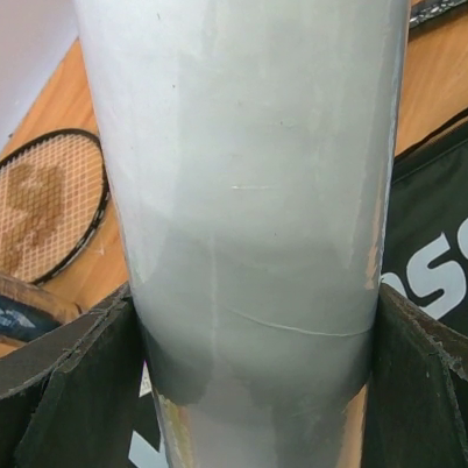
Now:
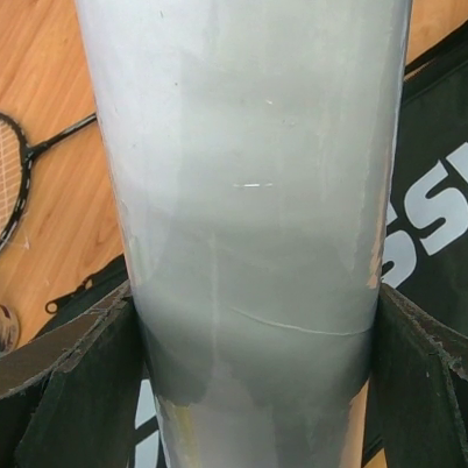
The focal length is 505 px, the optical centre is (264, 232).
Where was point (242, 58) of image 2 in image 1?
moved
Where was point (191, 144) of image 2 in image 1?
moved
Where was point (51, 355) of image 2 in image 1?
on the gripper
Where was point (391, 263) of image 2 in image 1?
[441, 291]
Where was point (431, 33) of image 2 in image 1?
out of view
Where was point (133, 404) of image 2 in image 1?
on the gripper
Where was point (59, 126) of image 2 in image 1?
hidden
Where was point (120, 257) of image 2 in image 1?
hidden
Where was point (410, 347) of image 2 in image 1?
on the gripper
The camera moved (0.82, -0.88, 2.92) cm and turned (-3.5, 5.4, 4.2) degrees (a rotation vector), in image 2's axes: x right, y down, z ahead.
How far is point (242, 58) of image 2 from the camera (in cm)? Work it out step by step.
Match in image 1: it moved, so can't triangulate
Estimated depth ~ 7.4 cm
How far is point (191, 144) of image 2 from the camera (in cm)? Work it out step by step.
Match in image 1: it moved, so can't triangulate
Estimated depth ~ 8.2 cm
